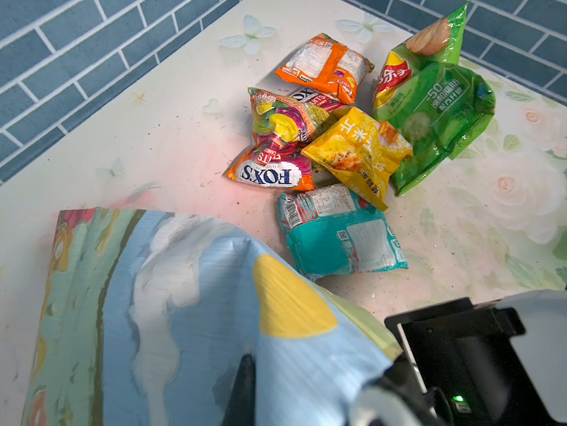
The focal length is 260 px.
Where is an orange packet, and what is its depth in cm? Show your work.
Location: (324, 67)
Edges: (295, 52), (358, 86)
Apparent size = sqrt((358 - 295)**2 + (86 - 52)**2) = 72 px
Real size ~ 11.7 cm
Depth = focal length * real size / apparent size = 260 * 11.7 / 72 = 42.2 cm
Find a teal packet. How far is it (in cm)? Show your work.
Location: (336, 237)
Edges: (285, 239), (387, 223)
Apparent size = sqrt((387 - 285)**2 + (239 - 223)**2) = 103 px
Real size ~ 13.9 cm
Depth = focal length * real size / apparent size = 260 * 13.9 / 103 = 35.1 cm
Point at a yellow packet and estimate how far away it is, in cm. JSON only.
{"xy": [356, 153], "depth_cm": 33.8}
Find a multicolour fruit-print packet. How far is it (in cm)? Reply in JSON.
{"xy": [283, 121], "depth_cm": 35.1}
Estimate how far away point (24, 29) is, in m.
0.347
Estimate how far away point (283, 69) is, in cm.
43.1
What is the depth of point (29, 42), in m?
0.359
